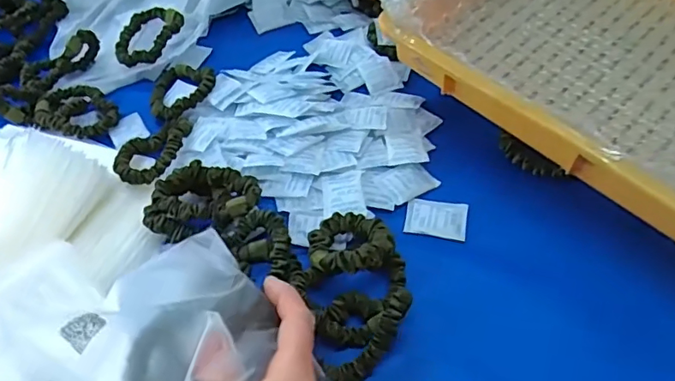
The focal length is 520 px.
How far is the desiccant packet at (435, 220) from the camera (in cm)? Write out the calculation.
Endpoints: (406, 213), (466, 223)
Real size: about 4.7 cm
Size in the image = sqrt((466 - 406)^2 + (223 - 213)^2) = 61 px
Depth = focal length * real size / size in the image = 520 * 4.7 / 61 = 40.1 cm
